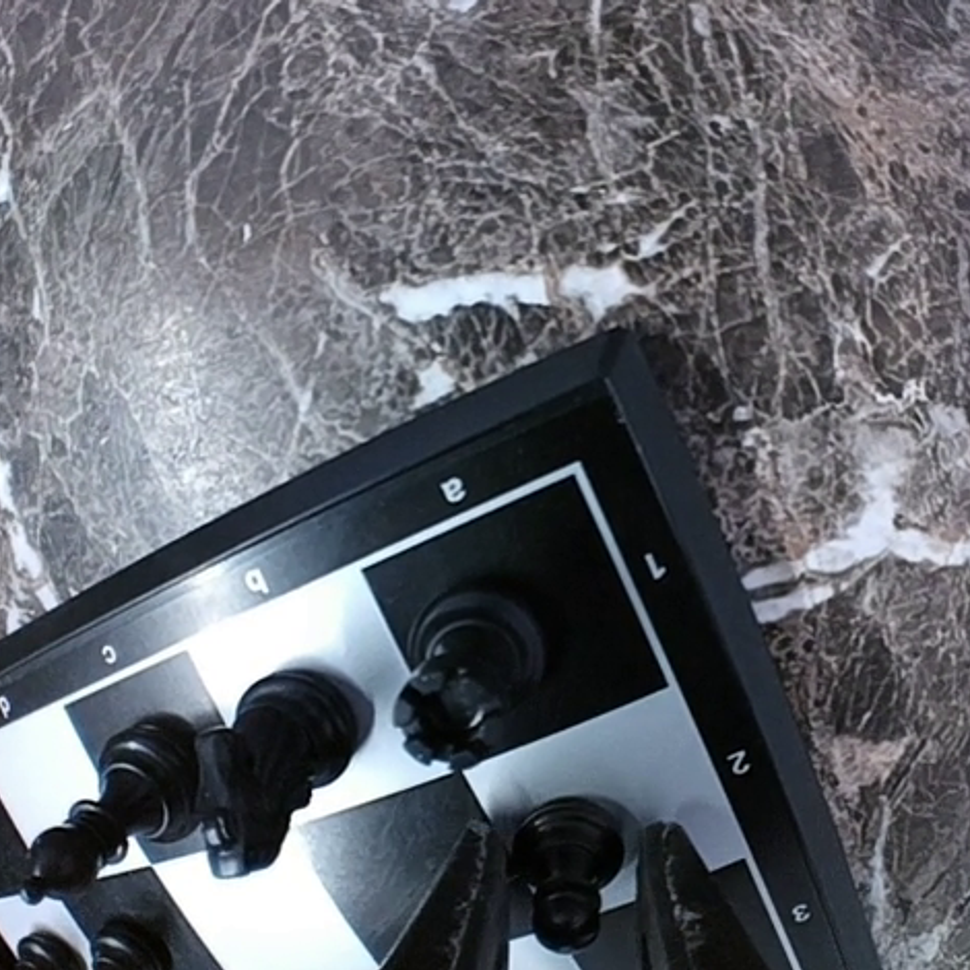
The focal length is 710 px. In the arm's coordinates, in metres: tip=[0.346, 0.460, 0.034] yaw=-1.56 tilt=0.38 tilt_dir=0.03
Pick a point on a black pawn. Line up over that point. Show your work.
Black pawn: at (568, 851)
Spot straight below the gripper: (572, 856)
Gap right in the picture ≈ 0.000 m
Gap up in the picture ≈ 0.003 m
Picture right, in the arm's axes = (cos(yaw), sin(yaw)) = (cos(-1.56), sin(-1.56)) = (0.011, -1.000)
Picture up, in the arm's axes = (-sin(yaw), cos(yaw)) = (1.000, 0.011)
Move = gap right × picture right + gap up × picture up = 0.000 × (0.011, -1.000) + 0.003 × (1.000, 0.011) = (0.003, 0.000) m
New position = tip + move = (0.346, 0.460) + (0.003, 0.000) = (0.349, 0.460) m
Length of the move = √(0.003² + 0.000²) = 0.003 m
Lined up before moving (within 0.02 m)? 0.003 < 0.02, so yes
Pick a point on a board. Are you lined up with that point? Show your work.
Board: at (550, 483)
Spot straight below the gripper: (572, 856)
Gap right in the picture ≈ -0.002 m
Gap up in the picture ≈ 0.053 m
Picture right, in the arm's axes = (cos(yaw), sin(yaw)) = (cos(-1.56), sin(-1.56)) = (0.011, -1.000)
Picture up, in the arm's axes = (-sin(yaw), cos(yaw)) = (1.000, 0.011)
Move = gap right × picture right + gap up × picture up = -0.002 × (0.011, -1.000) + 0.053 × (1.000, 0.011) = (0.053, 0.003) m
New position = tip + move = (0.346, 0.460) + (0.053, 0.003) = (0.399, 0.463) m
Length of the move = √(0.053² + 0.003²) = 0.053 m
Lined up (within 0.02 m)? 0.053 ≥ 0.02, so no
